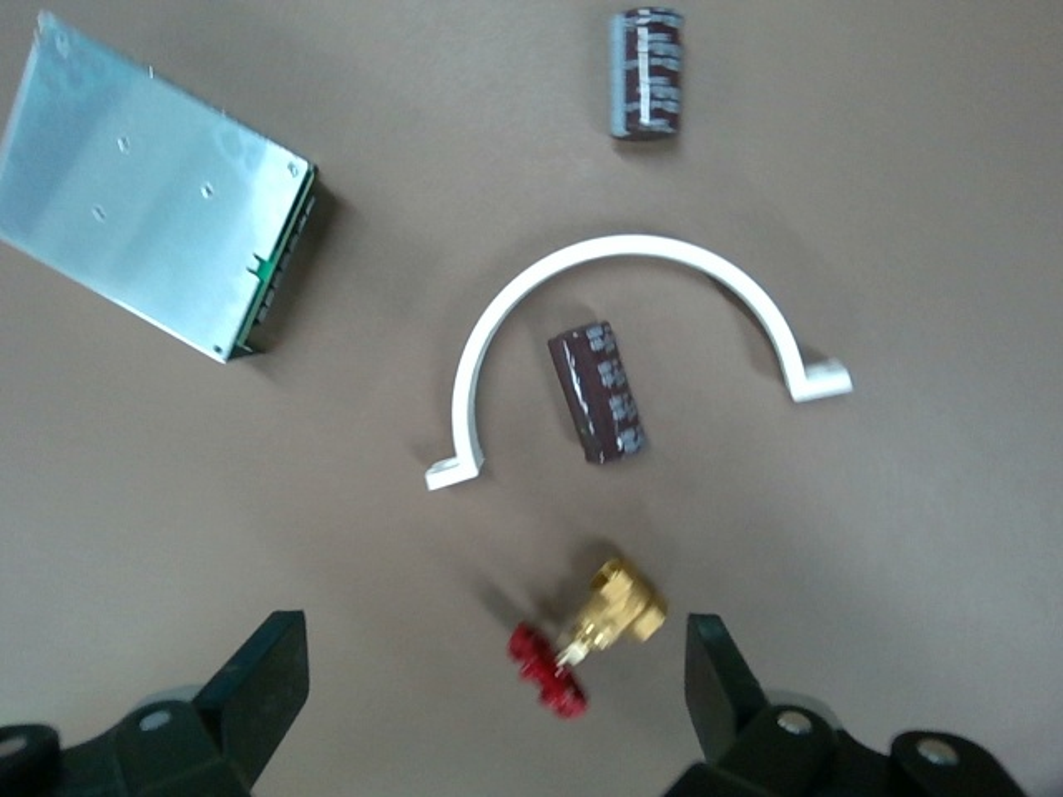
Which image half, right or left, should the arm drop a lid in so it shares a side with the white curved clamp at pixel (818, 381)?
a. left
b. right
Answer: b
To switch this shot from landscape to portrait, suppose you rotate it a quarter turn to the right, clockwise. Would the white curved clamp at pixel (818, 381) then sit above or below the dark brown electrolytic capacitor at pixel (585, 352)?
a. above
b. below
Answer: b
